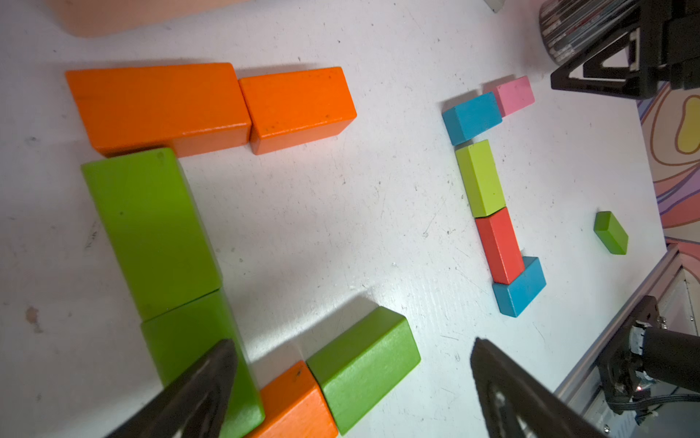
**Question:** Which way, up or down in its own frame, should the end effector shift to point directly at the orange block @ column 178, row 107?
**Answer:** up

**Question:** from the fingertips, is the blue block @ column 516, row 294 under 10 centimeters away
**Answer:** no

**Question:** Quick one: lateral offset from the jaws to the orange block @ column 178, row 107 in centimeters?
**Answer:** left by 7.3 centimeters

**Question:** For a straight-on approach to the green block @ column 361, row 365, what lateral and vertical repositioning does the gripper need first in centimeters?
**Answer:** right by 0.6 centimeters, then down by 3.9 centimeters

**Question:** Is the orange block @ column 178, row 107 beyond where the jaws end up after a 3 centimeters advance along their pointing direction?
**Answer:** yes

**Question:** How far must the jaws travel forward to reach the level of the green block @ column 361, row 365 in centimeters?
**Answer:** ~2.1 centimeters

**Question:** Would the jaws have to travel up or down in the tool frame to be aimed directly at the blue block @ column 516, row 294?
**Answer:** down

